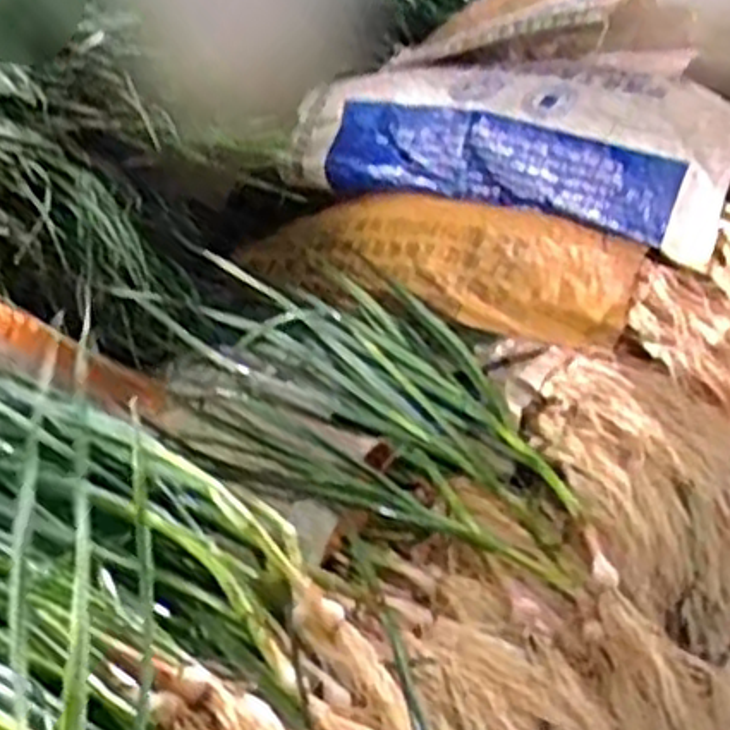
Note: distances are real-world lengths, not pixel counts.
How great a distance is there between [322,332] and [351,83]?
41.8 cm

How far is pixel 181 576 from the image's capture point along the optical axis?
22.92 inches

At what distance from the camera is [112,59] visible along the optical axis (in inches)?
44.79

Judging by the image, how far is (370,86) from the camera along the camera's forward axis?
121.0 centimetres

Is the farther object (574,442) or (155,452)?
(574,442)

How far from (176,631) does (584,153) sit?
0.663m

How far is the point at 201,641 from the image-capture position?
1.858 ft

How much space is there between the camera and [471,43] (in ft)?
3.754

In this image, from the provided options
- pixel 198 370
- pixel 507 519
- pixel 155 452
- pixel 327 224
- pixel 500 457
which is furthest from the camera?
pixel 327 224

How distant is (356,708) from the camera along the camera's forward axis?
1.742 ft

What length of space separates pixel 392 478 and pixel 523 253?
33.4 centimetres

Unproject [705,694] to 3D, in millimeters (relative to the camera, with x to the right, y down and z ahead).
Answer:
(246, 239, 719)

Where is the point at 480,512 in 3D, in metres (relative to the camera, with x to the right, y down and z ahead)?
(0.084, 0.108, 0.739)

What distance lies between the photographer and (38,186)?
1.064 m

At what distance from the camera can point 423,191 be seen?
44.81 inches

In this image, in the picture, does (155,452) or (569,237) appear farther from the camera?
(569,237)

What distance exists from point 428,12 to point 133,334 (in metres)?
0.892

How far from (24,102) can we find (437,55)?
46.8 cm

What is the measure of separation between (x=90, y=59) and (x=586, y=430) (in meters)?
0.716

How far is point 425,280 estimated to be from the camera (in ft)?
3.453

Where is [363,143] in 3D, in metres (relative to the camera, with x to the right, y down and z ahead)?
(-0.002, -0.256, 1.183)

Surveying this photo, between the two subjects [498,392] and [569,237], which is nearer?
[498,392]

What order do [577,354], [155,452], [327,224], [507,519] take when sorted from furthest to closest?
1. [327,224]
2. [577,354]
3. [507,519]
4. [155,452]
